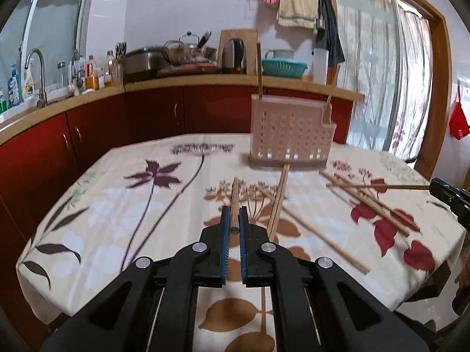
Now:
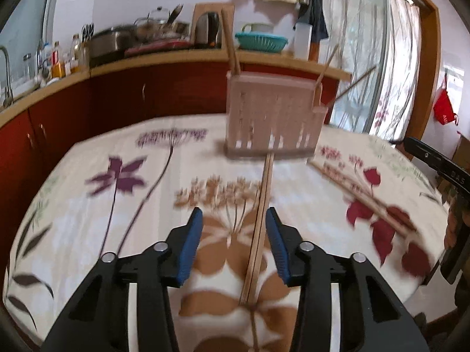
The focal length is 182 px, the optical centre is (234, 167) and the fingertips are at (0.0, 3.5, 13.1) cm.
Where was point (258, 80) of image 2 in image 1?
[277, 101]
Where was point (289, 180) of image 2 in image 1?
[302, 185]
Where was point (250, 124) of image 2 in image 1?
[270, 138]
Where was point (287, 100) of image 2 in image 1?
[301, 118]
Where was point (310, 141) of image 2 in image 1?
[321, 154]
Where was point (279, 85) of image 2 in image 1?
[294, 104]
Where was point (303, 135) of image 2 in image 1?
[315, 149]
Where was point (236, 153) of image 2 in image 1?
[258, 162]
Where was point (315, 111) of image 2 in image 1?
[325, 127]
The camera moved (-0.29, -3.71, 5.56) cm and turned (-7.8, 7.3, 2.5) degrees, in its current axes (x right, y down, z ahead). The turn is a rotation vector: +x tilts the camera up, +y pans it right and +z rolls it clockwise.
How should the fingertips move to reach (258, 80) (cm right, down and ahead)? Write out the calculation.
In image 1: (277, 101)
Lens distortion: small
Corrected for the turn = (277, 101) rotated by (7.8, -7.3, -2.5) degrees = (251, 72)
Shift in y = 72 - 80 = -8 px, too small to triangulate
Depth ~ 23.9 cm
Right of the camera ~ 3.4 cm
Down from the camera ~ -12.5 cm
Offset = (right, down, depth) - fingertips = (3.4, -12.5, 23.9) - (0.0, 3.5, 13.1) = (3.4, -16.0, 10.8) cm
Between the fingers? no
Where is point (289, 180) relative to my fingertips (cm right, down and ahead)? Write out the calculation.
In image 1: (302, 185)
Lens distortion: small
Corrected for the turn = (302, 185) rotated by (7.8, -7.3, -2.5) degrees = (277, 158)
Shift in y = 158 - 180 = -22 px
Pixels from centre = 158 - 167 = -9 px
Depth = (focal length * move down - pixels from centre * move ahead) / shift = (182 * (-3.71) - (-9) * 5.56) / (-22) = (-675.22 - (-50.04)) / (-22) = -625.18 / (-22) = 28.4 cm
Right of the camera ~ 8.9 cm
Down from the camera ~ 2.0 cm
Offset = (right, down, depth) - fingertips = (8.9, 2.0, 28.4) - (0.0, 3.5, 13.1) = (8.9, -1.5, 15.3) cm
Between the fingers? no
